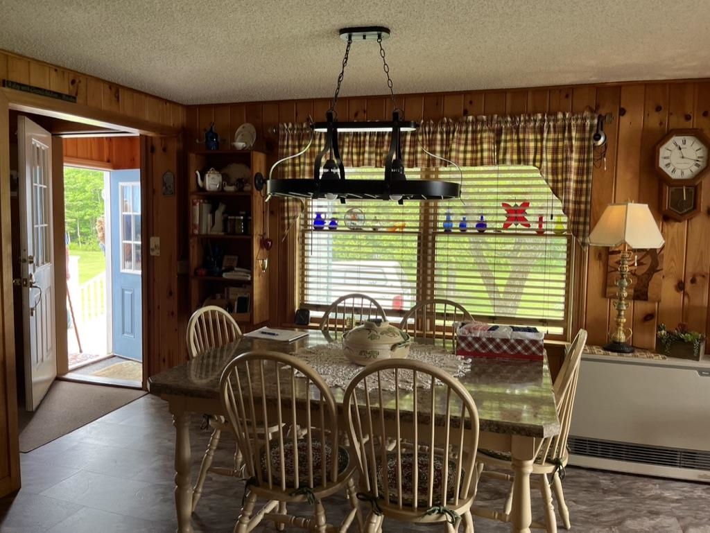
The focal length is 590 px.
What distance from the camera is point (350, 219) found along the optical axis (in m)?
4.35

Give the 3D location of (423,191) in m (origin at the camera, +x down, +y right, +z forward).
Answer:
(-0.28, 0.26, 2.17)

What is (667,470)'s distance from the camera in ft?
11.1

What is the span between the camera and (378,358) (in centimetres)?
264

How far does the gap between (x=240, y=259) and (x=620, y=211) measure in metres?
2.76

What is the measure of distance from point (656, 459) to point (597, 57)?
2302 millimetres

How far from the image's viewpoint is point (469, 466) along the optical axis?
6.49 feet

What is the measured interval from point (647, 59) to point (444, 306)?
6.20 feet

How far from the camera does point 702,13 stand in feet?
8.14

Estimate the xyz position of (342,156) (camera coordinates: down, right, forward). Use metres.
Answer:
(-0.80, -0.09, 4.23)

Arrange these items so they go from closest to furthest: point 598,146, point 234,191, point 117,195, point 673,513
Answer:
point 673,513, point 598,146, point 234,191, point 117,195

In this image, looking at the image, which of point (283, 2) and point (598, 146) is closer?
point (283, 2)

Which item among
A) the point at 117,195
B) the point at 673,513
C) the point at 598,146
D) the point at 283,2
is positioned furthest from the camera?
the point at 117,195

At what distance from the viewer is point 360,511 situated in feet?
8.65

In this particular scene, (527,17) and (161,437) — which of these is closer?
(527,17)

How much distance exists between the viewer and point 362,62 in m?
3.34

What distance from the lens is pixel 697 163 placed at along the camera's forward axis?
3.54 metres

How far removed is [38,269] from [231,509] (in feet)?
8.77

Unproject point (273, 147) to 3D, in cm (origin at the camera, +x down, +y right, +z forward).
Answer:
(-91, -62, 449)

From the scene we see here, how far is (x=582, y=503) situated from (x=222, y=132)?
3573 mm

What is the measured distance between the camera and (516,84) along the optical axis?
3783 mm

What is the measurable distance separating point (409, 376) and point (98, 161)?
4.81 metres

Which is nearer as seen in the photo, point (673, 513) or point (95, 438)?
point (673, 513)
